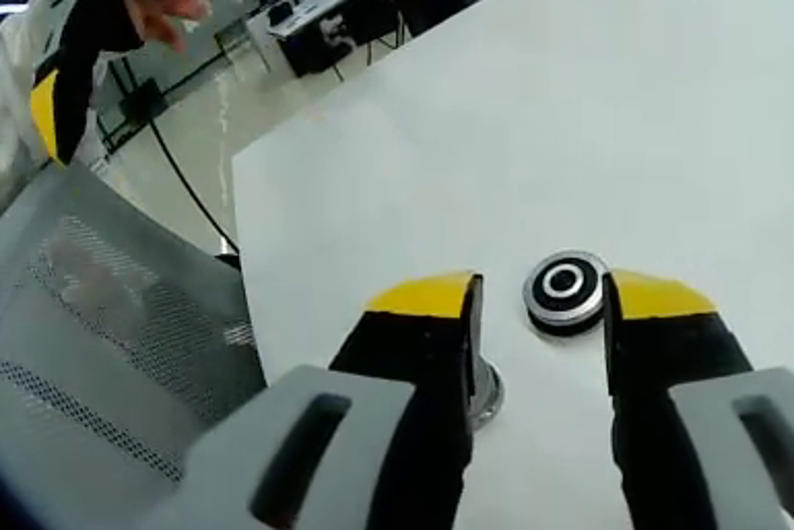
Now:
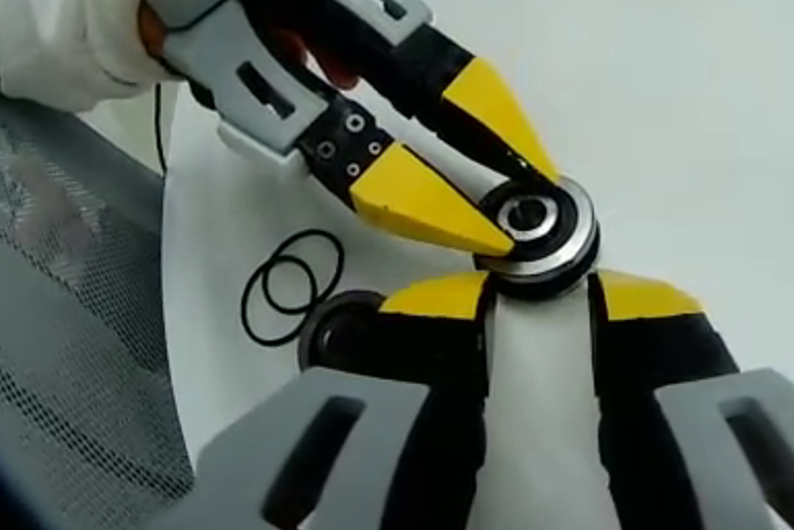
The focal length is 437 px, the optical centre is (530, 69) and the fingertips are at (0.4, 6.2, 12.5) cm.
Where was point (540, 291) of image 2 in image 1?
[568, 331]
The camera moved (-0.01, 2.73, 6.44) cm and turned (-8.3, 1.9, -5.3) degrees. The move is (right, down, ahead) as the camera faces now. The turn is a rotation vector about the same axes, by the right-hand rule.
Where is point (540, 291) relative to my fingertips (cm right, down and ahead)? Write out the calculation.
In image 1: (568, 331)
Lens distortion: too large to triangulate
Depth by eye: about 12.3 cm
Right of the camera: about 0.3 cm
Down from the camera: about 6.9 cm
Offset = (right, down, depth) - fingertips = (0.3, 6.9, 12.3) - (0.4, 6.2, 12.5) = (-0.1, 0.7, -0.2) cm
Between the fingers? yes
